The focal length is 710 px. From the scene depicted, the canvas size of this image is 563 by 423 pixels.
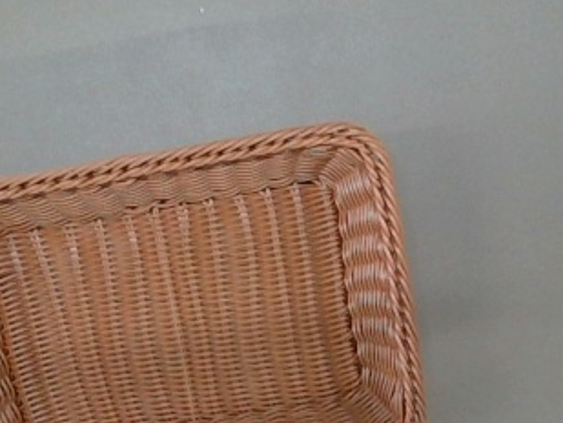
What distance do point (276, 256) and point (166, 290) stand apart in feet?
0.29

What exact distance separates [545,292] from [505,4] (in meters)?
0.22

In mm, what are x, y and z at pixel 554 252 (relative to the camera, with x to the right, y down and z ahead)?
(212, 33, 563)

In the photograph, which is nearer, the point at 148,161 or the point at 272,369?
the point at 148,161

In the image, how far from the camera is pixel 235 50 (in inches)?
21.38

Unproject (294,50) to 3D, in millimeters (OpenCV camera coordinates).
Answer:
(9, -118, 546)

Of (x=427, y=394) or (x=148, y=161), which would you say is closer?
(x=148, y=161)

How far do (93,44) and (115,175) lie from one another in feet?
0.38

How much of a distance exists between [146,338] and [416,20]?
12.34 inches

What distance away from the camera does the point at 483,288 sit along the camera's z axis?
560mm

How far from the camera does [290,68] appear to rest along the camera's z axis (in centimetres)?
54.6

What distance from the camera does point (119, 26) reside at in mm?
537

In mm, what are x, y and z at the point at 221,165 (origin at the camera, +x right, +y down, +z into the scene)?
(-42, -31, 494)

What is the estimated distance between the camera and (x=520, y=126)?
55.8cm

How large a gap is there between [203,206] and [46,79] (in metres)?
0.15

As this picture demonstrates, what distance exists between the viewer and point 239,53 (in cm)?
54.3

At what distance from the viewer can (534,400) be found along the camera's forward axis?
22.23 inches

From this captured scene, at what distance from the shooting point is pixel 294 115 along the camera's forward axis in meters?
0.55

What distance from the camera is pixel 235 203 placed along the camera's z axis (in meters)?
0.54

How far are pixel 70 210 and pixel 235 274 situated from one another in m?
0.13
